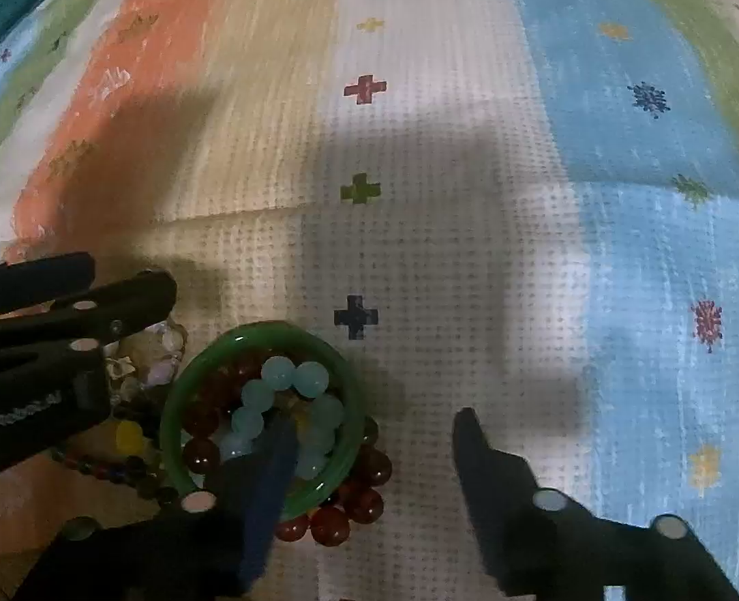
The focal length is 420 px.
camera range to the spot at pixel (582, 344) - 5.2 inches.
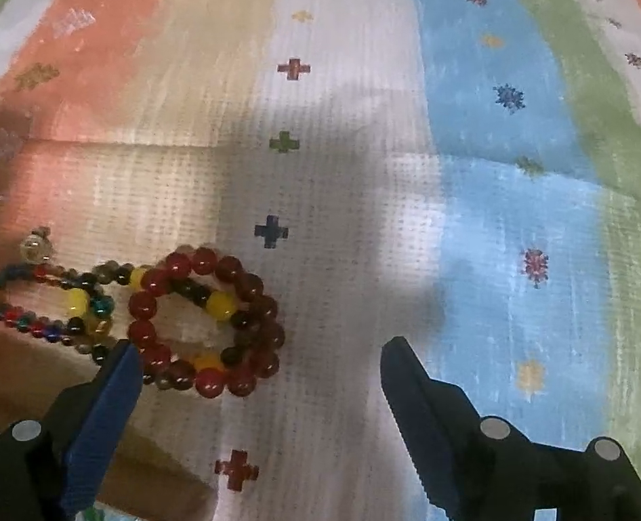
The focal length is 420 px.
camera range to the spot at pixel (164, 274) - 7.1 inches.
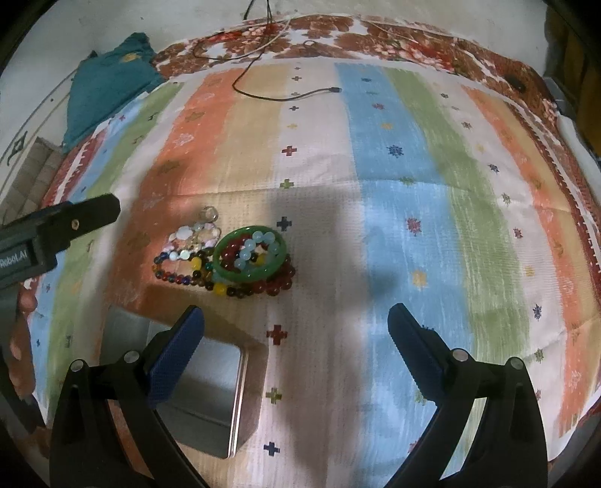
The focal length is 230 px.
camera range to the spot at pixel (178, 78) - 17.9 inches.
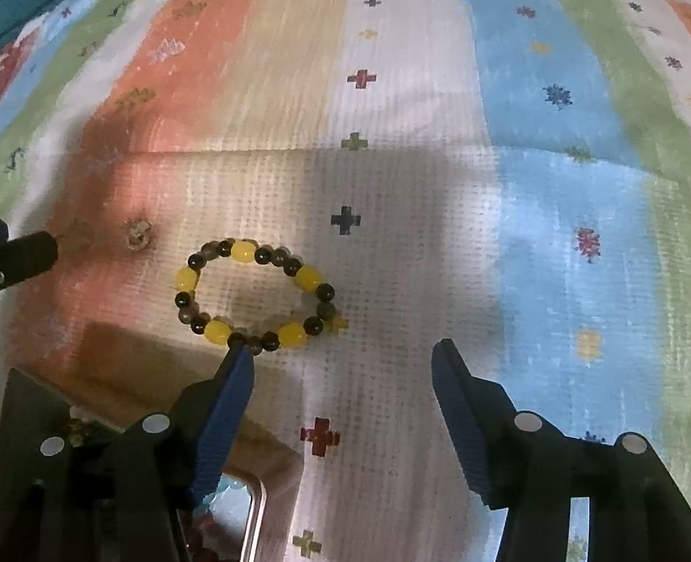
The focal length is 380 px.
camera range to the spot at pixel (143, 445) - 2.7 inches.
